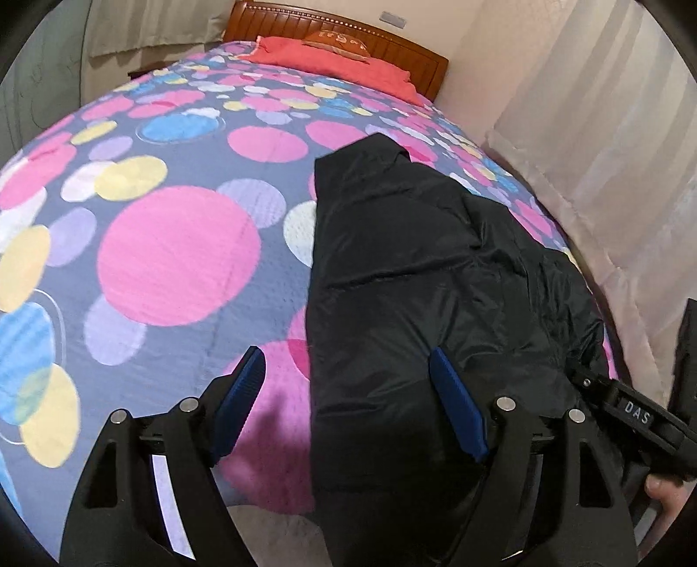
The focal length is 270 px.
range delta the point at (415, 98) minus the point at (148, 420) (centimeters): 109.2
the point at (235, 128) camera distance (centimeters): 38.3
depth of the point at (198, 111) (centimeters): 39.5
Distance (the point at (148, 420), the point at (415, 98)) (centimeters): 154.8
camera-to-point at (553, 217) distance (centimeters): 67.1
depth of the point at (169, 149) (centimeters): 28.8
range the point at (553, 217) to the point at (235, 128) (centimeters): 91.0
